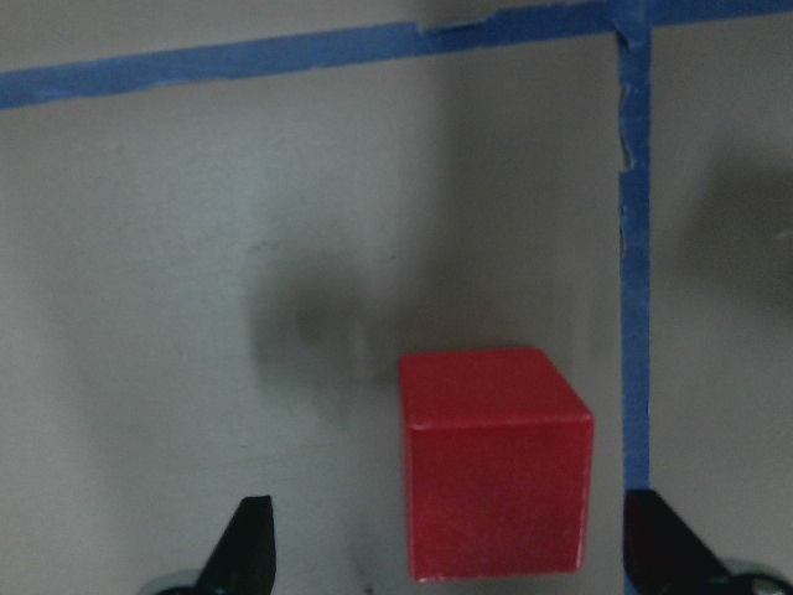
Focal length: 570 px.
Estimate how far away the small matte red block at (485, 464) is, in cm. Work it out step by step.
Actual span ≈ 4.8 cm
Endpoints: (407, 468), (590, 459)
Span in the image = √((590 - 407)² + (468 - 459)²) = 183 px
Depth = focal length · actual span / span in the image = 570 · 4.8 / 183 = 15.0 cm
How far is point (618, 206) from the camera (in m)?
0.184
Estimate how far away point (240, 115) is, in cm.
17.0
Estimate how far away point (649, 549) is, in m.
0.130
